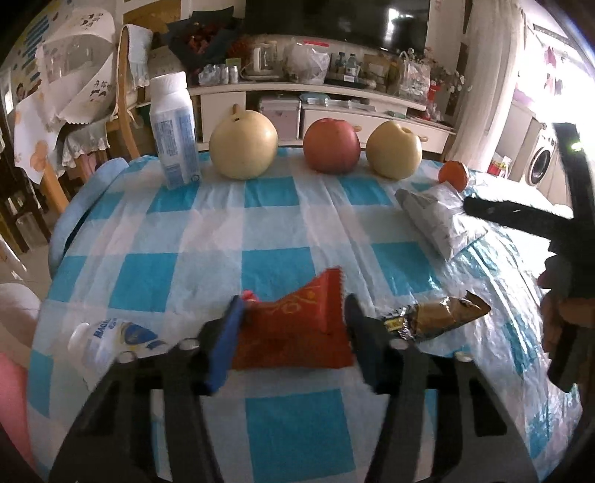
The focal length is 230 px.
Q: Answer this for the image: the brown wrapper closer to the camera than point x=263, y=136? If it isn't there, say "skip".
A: Yes
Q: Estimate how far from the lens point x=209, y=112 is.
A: 99.9 centimeters
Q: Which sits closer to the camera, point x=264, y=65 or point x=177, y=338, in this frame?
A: Point x=177, y=338
